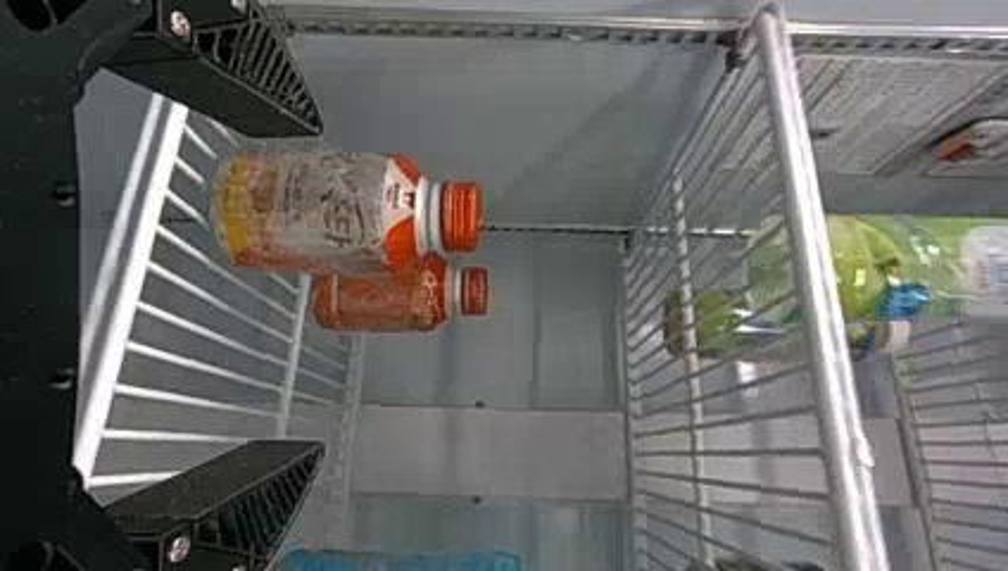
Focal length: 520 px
**Tell me how wide the orange cap at (464,193) is.**
about 0.8 inches

**Verify: width of the bottle at (319,210) > 1.4 inches? Write 1 for yes and 0 for no.**
1

**I'd like the real length of the orange cap at (464,193), please.**
about 1.4 inches

**distance camera the orange cap at (464,193)**
about 10.5 inches

